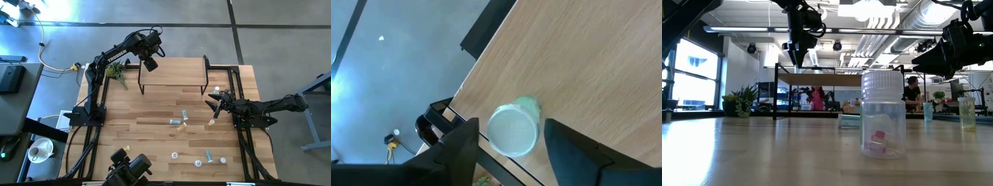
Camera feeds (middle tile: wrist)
Operator: Is the white cap located at (513, 130) less than 0.2 feet away from where the picture was taken?
Robot: No.
Operator: So how far away from us is the surface at (350, 0) in this picture? [feet] Reply in plain English.
Robot: The surface at (350, 0) sits about 4.5 feet away.
Operator: Is the camera closer to the surface at (435, 88) than to the surface at (340, 39)?
Robot: Yes.
Operator: At what distance from the camera does the surface at (421, 111) appear? [feet] Reply in plain English.
Robot: I'd estimate 4.2 feet.
Operator: The surface at (421, 111) from the white cap located at (513, 130), distance? [feet] Reply in plain English.
Robot: I get 4.3 feet.
Operator: I want the one farther from the camera, the surface at (659, 8) or the surface at (436, 53). Reply in plain English.
Robot: That would be the surface at (436, 53).
Operator: Quick check: how far is the surface at (435, 88) from the surface at (340, 39)? [feet] Reply in plain English.
Robot: roughly 3.0 feet
